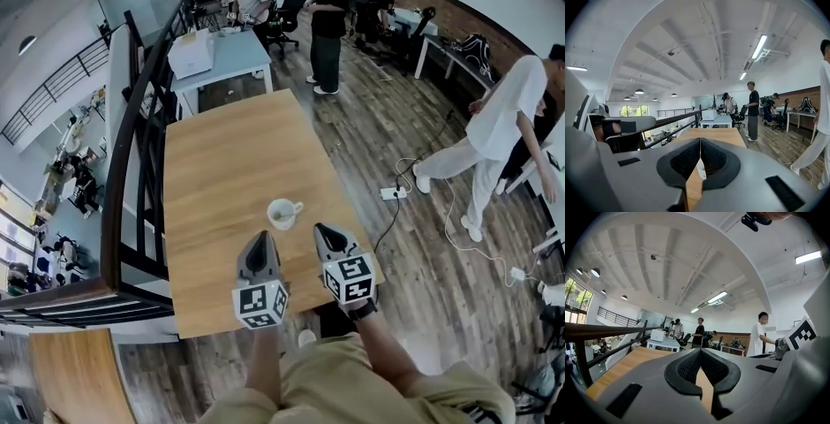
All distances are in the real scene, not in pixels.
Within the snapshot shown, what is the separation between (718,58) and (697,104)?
181.80 inches

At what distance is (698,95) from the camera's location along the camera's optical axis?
617.7 centimetres

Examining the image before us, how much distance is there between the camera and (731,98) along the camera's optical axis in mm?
2198

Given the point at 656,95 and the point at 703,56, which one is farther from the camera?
the point at 656,95

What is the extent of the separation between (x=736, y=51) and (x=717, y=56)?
3.051 feet

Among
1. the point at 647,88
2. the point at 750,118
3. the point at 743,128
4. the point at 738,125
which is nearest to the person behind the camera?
the point at 750,118

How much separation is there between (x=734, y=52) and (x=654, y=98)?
742.9cm

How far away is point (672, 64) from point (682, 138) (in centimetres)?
408.6

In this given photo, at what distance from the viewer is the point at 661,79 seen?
15.967 feet

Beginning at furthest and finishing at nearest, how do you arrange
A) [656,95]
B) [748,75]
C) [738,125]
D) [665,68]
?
[656,95] → [748,75] → [665,68] → [738,125]

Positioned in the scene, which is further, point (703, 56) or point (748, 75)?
point (748, 75)

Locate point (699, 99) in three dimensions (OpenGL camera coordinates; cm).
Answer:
(21.7, 64.1, -660.6)

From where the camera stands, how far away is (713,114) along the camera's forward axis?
1.676m

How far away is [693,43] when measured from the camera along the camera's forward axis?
2.071 metres

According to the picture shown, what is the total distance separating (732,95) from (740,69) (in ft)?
6.813

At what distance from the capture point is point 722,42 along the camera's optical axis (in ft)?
6.309

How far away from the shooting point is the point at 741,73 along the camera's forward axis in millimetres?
4047

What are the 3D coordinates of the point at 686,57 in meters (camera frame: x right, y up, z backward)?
(-0.551, 2.417, -3.003)

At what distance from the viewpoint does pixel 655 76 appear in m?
4.044

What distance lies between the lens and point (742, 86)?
15.911 ft

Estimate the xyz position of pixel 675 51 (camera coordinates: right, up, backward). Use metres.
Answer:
(-0.945, 2.268, -2.378)

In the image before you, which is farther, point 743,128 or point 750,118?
point 743,128

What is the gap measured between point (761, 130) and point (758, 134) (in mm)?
363
